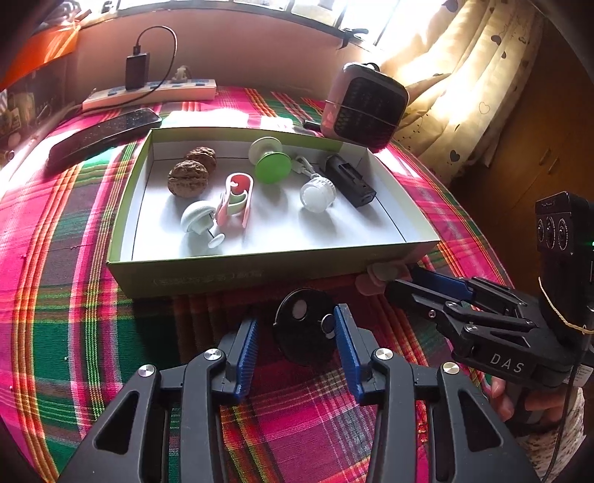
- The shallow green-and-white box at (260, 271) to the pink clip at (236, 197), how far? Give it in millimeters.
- The shallow green-and-white box at (260, 271) and the pink clip at (236, 197) are 65 mm apart.
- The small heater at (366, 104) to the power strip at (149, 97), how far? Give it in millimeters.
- The small heater at (366, 104) and the power strip at (149, 97) are 347 mm apart.
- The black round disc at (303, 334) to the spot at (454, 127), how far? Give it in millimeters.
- The black round disc at (303, 334) and the spot at (454, 127) are 933 mm apart.
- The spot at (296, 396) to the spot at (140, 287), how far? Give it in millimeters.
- The spot at (296, 396) and the spot at (140, 287) are 101 mm apart.
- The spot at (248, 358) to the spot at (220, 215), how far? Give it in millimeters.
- The spot at (248, 358) and the spot at (220, 215) are 97 mm apart.
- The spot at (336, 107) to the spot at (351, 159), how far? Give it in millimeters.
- The spot at (336, 107) and the spot at (351, 159) are 89 mm apart.
